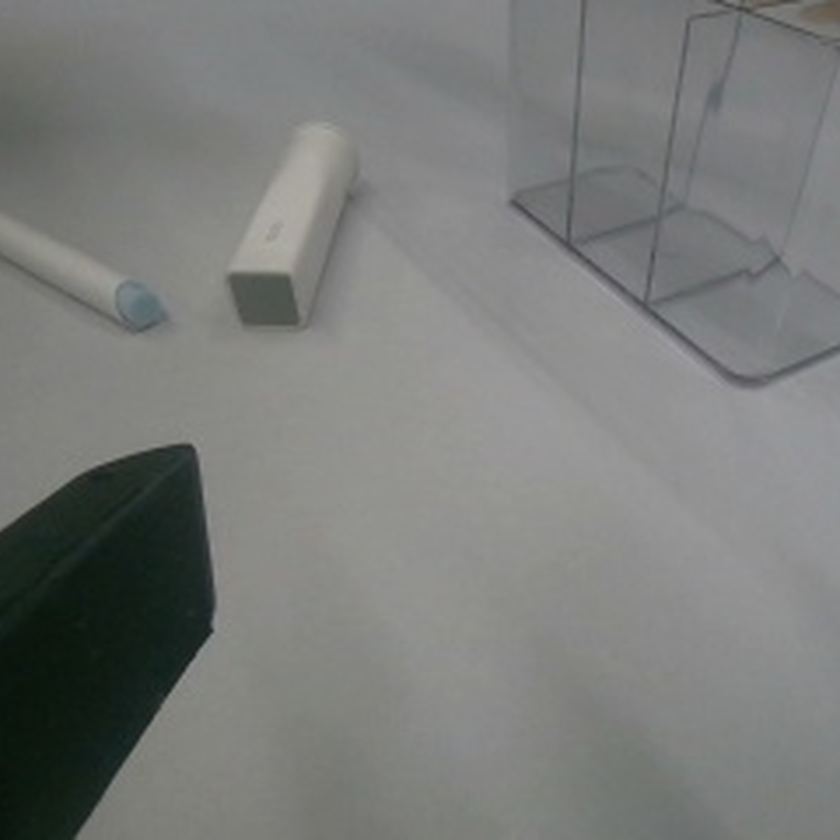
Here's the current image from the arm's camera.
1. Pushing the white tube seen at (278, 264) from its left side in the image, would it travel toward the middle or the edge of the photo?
the middle
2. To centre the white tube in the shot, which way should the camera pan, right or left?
left
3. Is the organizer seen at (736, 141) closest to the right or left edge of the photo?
right
